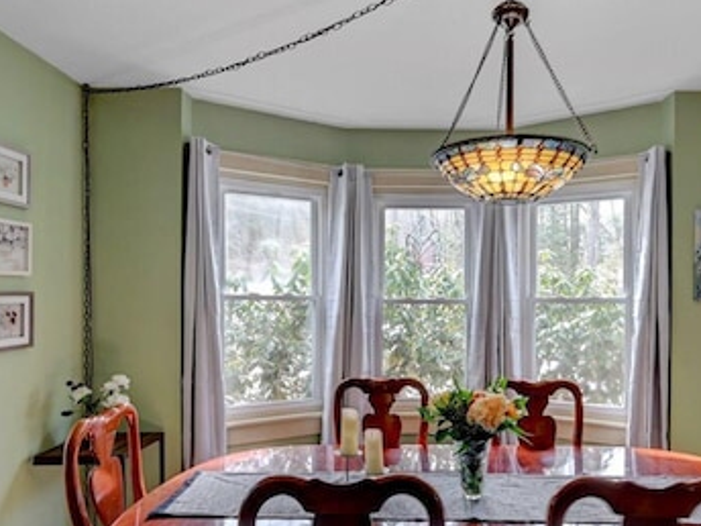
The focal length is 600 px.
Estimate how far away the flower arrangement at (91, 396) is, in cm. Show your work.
Edge pixels: (62, 410), (131, 403)
Actual size: about 35.7 cm
Apparent size = sqrt((131 - 62)^2 + (410 - 403)^2) = 69 px
Distance = focal length * actual size / apparent size = 600 * 35.7 / 69 = 310.4 cm
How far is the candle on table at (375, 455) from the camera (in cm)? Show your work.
Edge pixels: (373, 428), (374, 477)
Actual size: about 16.3 cm
Apparent size = sqrt((374 - 373)^2 + (477 - 428)^2) = 49 px
Distance = focal length * actual size / apparent size = 600 * 16.3 / 49 = 199.6 cm
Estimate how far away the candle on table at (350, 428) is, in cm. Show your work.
Edge pixels: (350, 407), (350, 456)
Actual size: about 18.4 cm
Apparent size = 456 - 407 = 49 px
Distance = focal length * actual size / apparent size = 600 * 18.4 / 49 = 225.3 cm
